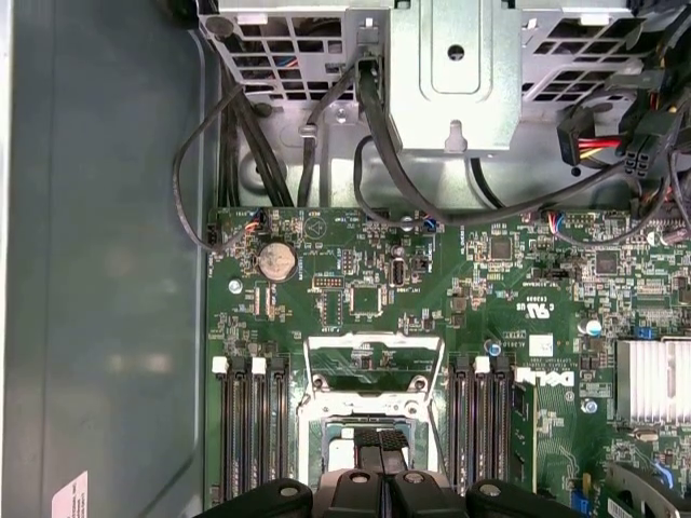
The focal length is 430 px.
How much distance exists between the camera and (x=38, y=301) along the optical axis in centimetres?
11.3

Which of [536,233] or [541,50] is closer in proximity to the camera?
[541,50]

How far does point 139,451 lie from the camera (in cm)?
17.0

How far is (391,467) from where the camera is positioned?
0.117m

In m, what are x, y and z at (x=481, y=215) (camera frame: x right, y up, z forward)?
(0.072, 0.026, 0.226)

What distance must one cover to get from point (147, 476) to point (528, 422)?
17.4cm

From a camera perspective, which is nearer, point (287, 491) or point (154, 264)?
point (287, 491)

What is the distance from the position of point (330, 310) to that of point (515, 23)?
0.513 feet

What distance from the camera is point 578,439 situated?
0.232 meters

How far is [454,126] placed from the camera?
156 millimetres

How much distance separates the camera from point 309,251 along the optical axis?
0.778 feet

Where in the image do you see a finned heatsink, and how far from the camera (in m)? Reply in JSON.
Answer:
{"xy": [653, 378], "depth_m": 0.221}

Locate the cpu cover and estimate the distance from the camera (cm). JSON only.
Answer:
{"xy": [375, 366], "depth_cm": 23.5}

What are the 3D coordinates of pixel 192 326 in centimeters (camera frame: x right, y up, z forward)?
(-8.1, -3.3, 22.6)

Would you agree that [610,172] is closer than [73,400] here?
No

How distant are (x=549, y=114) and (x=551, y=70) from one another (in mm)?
51

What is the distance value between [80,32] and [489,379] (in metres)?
0.229

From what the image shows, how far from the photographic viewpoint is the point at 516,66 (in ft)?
0.507

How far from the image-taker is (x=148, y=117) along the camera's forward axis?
174 mm
